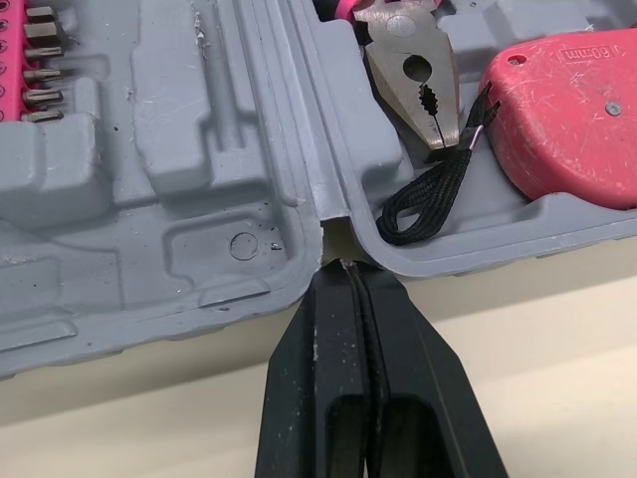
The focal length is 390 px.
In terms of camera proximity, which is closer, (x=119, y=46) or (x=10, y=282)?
(x=10, y=282)

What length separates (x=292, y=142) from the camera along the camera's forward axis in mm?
102

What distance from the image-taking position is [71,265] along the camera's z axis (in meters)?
0.103

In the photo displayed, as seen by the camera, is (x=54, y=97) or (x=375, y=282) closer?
(x=375, y=282)

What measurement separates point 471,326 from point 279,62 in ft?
0.303

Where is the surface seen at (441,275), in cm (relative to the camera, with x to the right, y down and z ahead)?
(2.9, 0.8, 9.1)

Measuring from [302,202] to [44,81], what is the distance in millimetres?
88

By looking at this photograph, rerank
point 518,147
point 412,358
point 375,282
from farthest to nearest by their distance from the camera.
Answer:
point 518,147 → point 375,282 → point 412,358

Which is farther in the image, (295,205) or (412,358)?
(295,205)

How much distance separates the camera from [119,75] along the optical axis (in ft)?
0.381

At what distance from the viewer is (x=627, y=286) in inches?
4.42

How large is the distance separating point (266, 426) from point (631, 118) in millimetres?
125

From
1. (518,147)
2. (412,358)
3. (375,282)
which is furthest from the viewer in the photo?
(518,147)

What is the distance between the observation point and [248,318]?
0.285ft

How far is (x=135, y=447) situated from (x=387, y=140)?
99 mm

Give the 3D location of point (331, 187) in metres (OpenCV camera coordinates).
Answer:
(0.003, -0.014, 0.100)

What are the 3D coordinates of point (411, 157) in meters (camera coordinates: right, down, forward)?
(0.027, -0.024, 0.111)

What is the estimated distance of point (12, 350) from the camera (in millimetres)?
85

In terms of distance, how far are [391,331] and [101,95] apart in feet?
0.353

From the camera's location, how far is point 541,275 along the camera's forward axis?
11.0cm

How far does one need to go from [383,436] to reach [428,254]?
0.047 meters

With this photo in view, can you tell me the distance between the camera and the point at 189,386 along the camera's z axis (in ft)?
0.314

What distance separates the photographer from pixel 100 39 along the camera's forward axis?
0.399 feet
